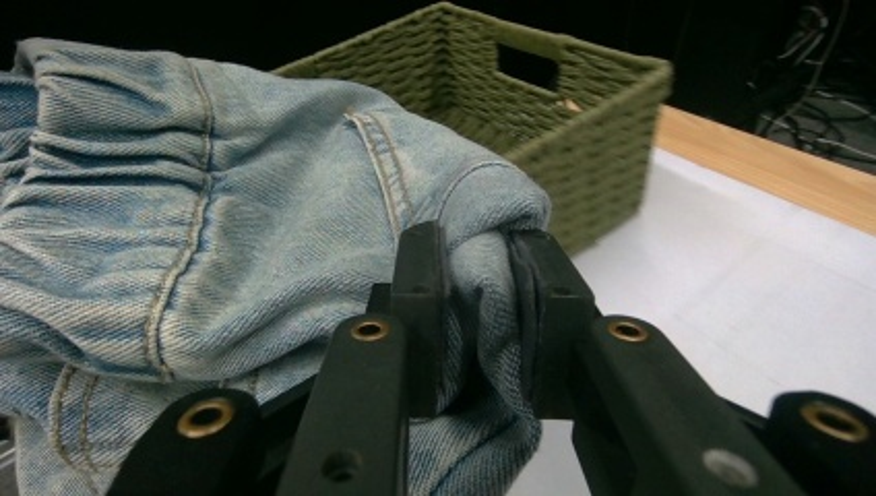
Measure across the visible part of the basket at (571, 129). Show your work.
Physical size ~ 31.4 cm
Opposite edges: (281, 66), (648, 164)
Size in the image = sqrt((648 - 281)**2 + (164 - 66)**2) = 380 px
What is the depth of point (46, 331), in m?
0.103
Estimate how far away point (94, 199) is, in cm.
13.6
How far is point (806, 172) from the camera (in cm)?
38.8
